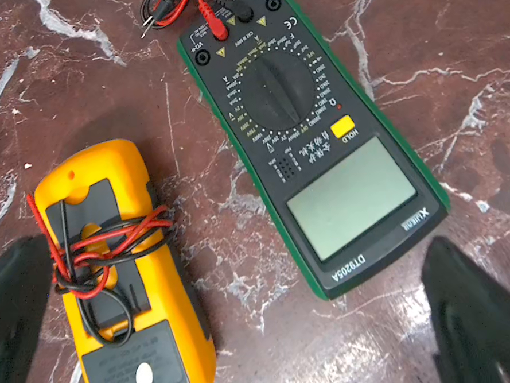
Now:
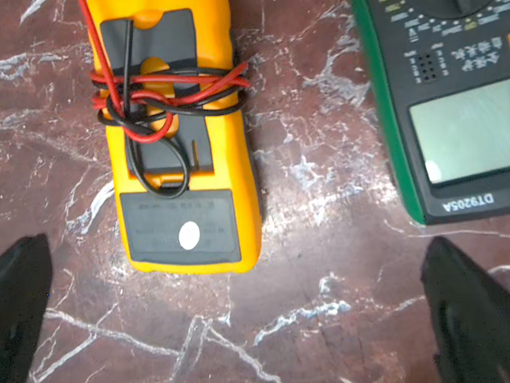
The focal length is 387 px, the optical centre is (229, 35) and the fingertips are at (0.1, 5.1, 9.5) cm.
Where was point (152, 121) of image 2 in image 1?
[96, 277]
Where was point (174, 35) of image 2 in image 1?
[100, 202]
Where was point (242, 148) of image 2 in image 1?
[174, 279]
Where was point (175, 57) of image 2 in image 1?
[104, 218]
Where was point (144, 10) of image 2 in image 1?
[75, 189]
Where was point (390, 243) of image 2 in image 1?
[325, 332]
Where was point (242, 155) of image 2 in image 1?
[174, 285]
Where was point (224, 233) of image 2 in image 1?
[171, 364]
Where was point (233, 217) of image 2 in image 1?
[175, 345]
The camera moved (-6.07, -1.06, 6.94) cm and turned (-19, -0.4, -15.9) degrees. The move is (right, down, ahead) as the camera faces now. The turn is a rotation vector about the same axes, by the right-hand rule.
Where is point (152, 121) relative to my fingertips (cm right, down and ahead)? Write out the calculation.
Same point in image 1: (96, 277)
Lens distortion: small
With the camera's turn undone = (96, 277) rotated by (19, 0.4, 15.9) degrees = (77, 88)
Disparity in x = 77 - 152 = -75 px
Pixels from centre = 77 - 229 = -152 px
Depth = (focal length * move right - pixels from centre * move ahead) / disparity = (387 * (-6.07) - (-152) * 6.94) / (-75) = (-2349.09 - (-1054.88)) / (-75) = -1294.21 / (-75) = 17.3 cm
Right of the camera ≈ -3.4 cm
Down from the camera ≈ 3.6 cm
Offset = (right, down, depth) - fingertips = (-3.4, 3.6, 17.3) - (0.1, 5.1, 9.5) = (-3.5, -1.5, 7.8) cm
Would the fingertips close on that exact spot? no
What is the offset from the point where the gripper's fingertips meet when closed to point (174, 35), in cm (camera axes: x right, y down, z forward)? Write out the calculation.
Same point in image 1: (100, 202)
Lens distortion: small
With the camera's turn undone = (100, 202) rotated by (19, 0.4, 15.9) degrees = (90, 28)
Disparity in x = 90 - 174 = -84 px
Pixels from centre = 90 - 229 = -139 px
Depth = (focal length * move right - pixels from centre * move ahead) / disparity = (387 * (-6.07) - (-139) * 6.94) / (-84) = (-2349.09 - (-964.66)) / (-84) = -1384.43 / (-84) = 16.5 cm
Right of the camera = (x - centre x) * depth / focal length = (174 - 229) * 16.5 / 387 = -2.3 cm
Down from the camera = (y - centre y) * depth / focal length = (35 - 35) * 16.5 / 387 = 0.0 cm
Offset = (right, down, depth) - fingertips = (-2.3, 0.0, 16.5) - (0.1, 5.1, 9.5) = (-2.4, -5.1, 7.0) cm
Would the fingertips close on that exact spot? no
